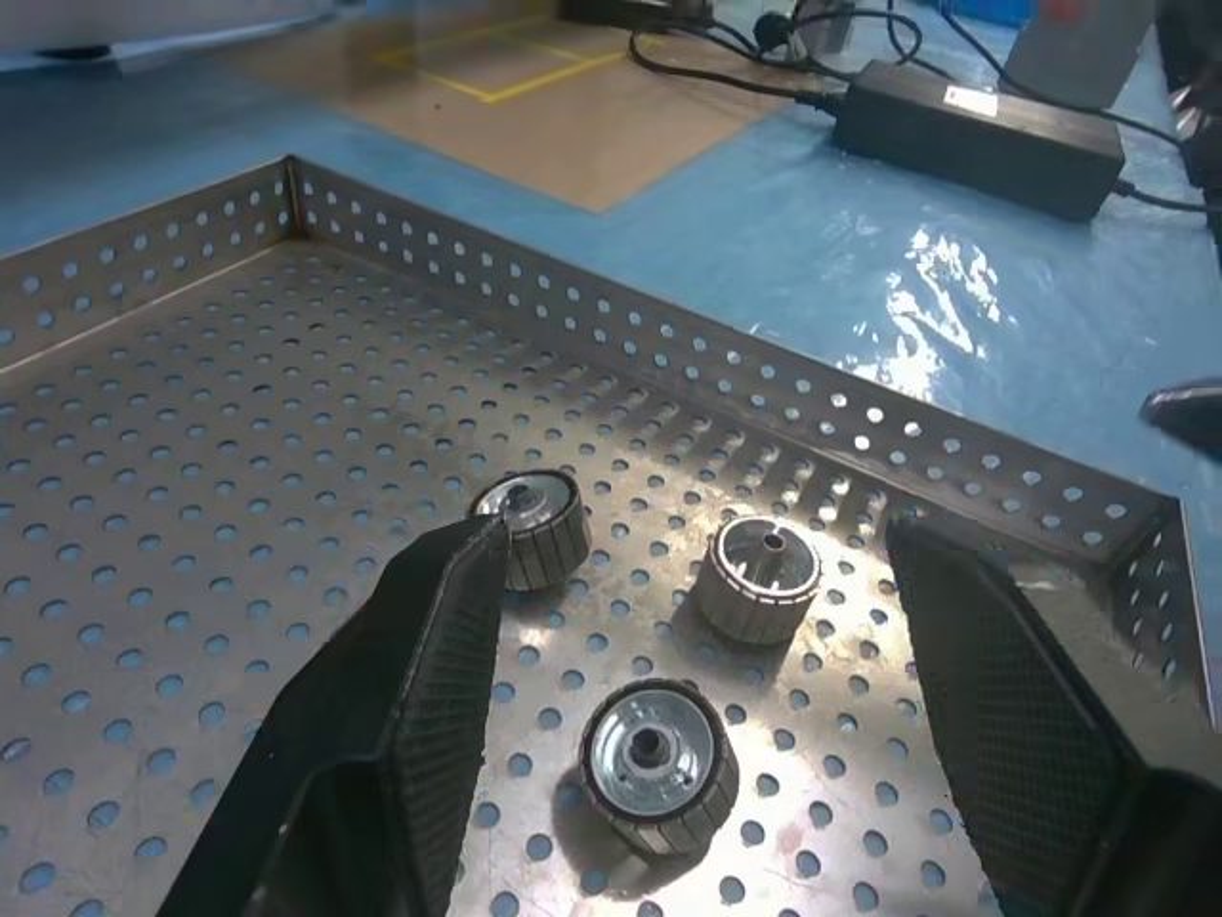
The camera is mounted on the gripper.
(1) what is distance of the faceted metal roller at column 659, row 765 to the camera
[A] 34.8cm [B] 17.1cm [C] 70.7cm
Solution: [B] 17.1cm
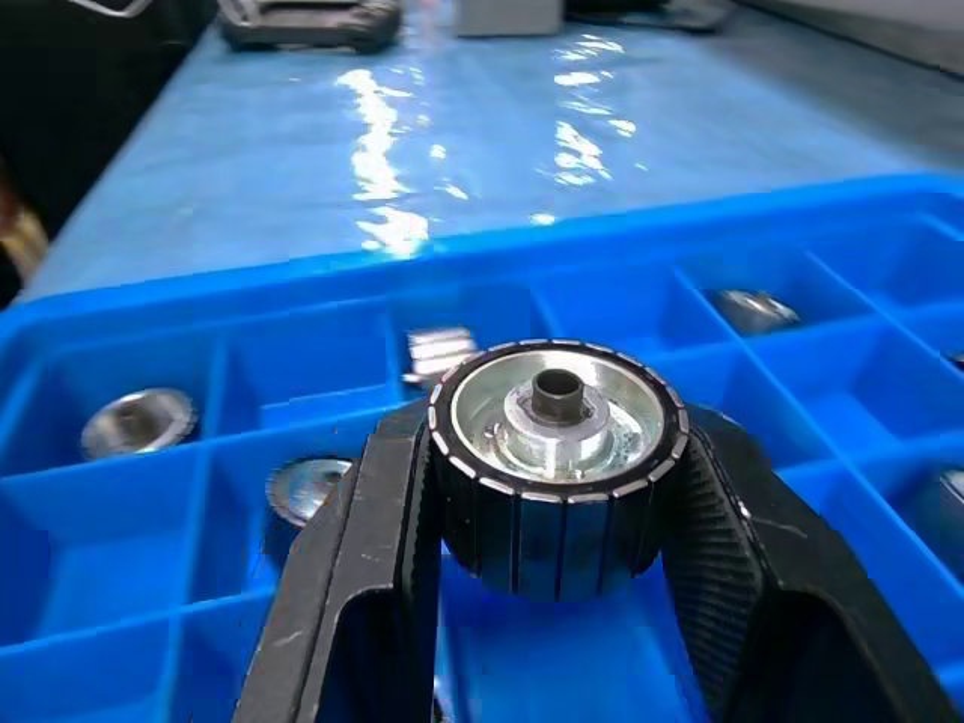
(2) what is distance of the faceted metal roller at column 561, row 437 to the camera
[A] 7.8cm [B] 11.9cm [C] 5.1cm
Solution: [A] 7.8cm
